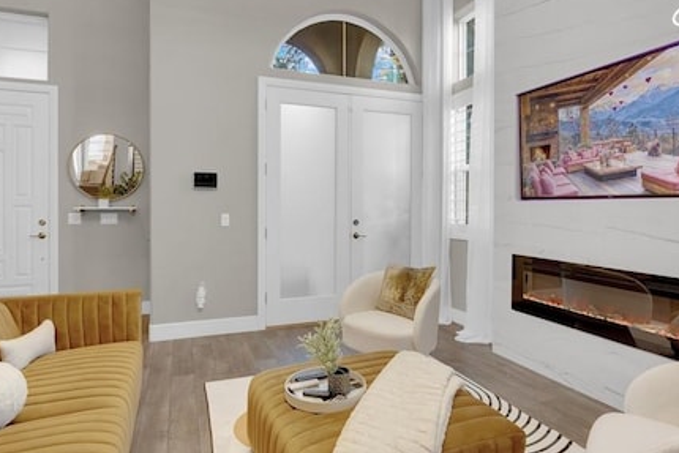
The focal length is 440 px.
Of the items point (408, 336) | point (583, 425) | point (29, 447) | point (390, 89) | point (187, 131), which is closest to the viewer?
point (29, 447)

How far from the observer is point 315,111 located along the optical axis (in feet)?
15.3

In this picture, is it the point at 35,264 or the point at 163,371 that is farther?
the point at 35,264

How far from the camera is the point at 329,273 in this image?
15.9ft

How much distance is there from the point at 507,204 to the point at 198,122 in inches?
117

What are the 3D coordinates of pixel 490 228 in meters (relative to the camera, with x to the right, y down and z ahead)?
(1.39, 0.01, 4.07)

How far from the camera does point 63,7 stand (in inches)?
180

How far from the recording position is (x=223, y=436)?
243 cm

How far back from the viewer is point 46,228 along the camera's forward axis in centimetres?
460

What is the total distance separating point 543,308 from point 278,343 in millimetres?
2292

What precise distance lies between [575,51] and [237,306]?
144 inches

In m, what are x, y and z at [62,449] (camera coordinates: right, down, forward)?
(-0.97, 0.78, 1.53)

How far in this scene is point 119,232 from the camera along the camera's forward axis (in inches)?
192

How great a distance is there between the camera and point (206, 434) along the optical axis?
245 cm

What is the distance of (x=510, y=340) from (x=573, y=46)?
91.0 inches

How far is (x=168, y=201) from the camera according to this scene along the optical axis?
414 centimetres

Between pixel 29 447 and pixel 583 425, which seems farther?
pixel 583 425

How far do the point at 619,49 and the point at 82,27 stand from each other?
16.6 ft

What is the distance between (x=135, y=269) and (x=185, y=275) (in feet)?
3.56

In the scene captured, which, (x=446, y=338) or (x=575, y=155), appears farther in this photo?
(x=446, y=338)

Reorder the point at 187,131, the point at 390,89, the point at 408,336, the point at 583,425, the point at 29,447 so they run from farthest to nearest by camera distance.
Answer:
the point at 390,89 > the point at 187,131 > the point at 408,336 > the point at 583,425 > the point at 29,447

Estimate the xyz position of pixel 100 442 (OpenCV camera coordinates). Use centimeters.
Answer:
(-88, 79, 160)

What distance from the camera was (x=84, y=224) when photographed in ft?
15.6
